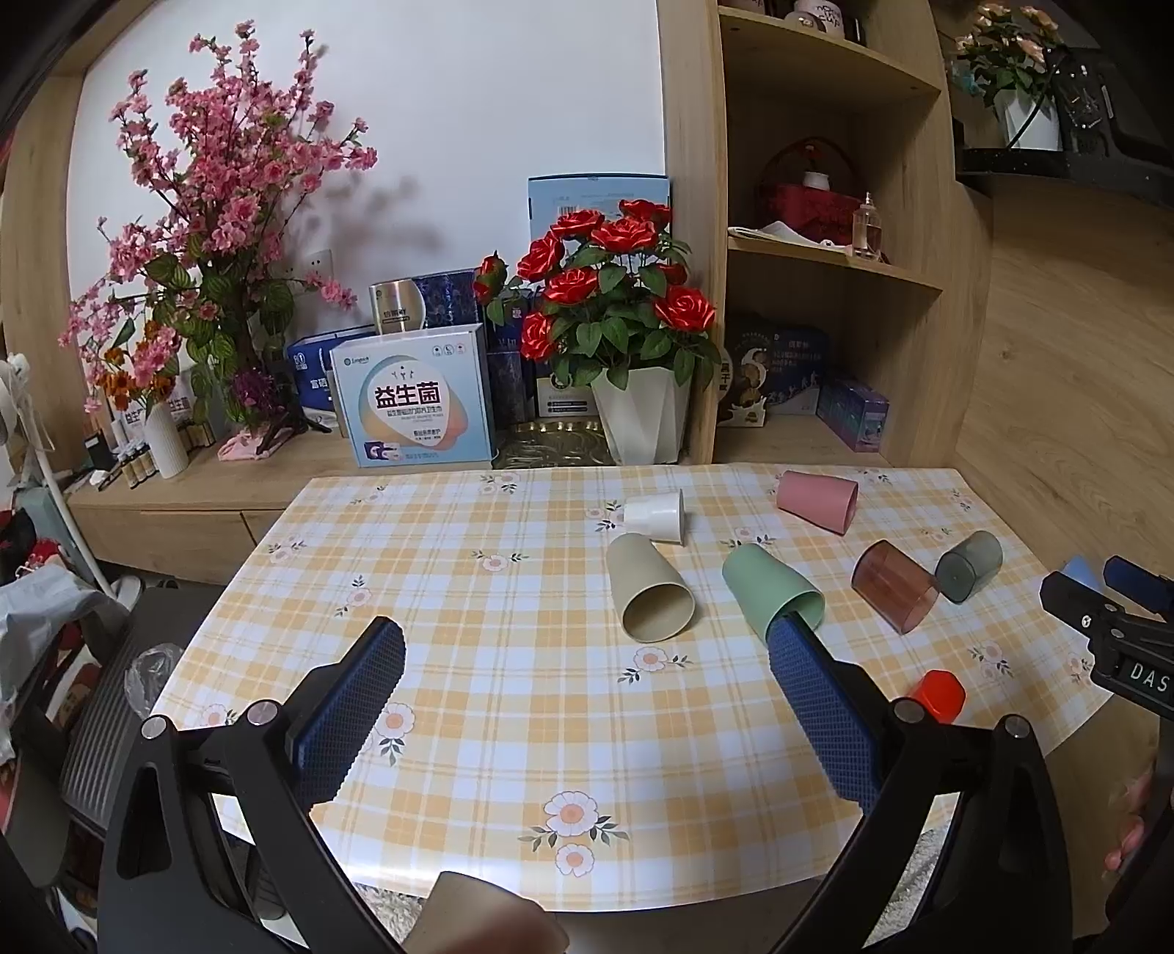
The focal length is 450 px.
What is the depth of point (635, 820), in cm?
26.2
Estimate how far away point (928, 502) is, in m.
0.594
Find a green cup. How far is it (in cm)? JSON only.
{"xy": [764, 584], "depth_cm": 39.1}
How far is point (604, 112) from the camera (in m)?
0.692
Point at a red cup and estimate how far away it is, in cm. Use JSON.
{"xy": [825, 501], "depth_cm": 52.4}
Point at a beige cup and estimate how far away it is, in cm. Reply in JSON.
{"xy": [633, 564], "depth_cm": 42.1}
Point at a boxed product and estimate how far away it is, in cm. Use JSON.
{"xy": [413, 392], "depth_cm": 72.3}
